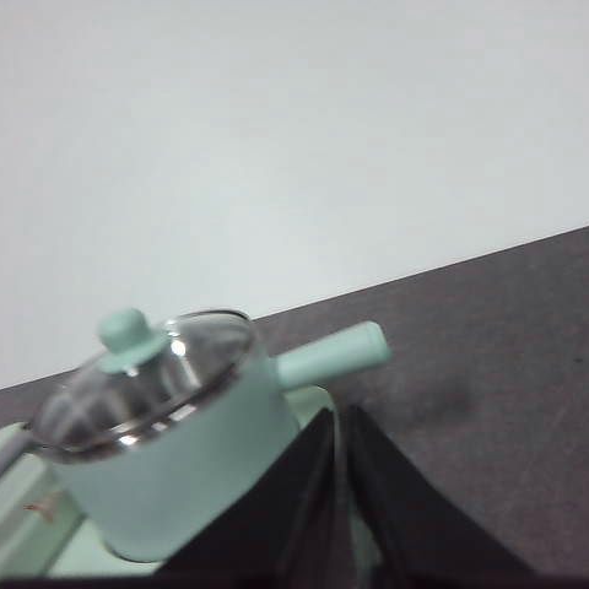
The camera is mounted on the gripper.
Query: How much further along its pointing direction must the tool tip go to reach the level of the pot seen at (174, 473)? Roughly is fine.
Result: 16 centimeters
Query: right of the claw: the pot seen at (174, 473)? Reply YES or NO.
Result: NO
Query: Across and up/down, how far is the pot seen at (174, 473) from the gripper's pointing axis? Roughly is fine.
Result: left: 9 centimeters / down: 14 centimeters
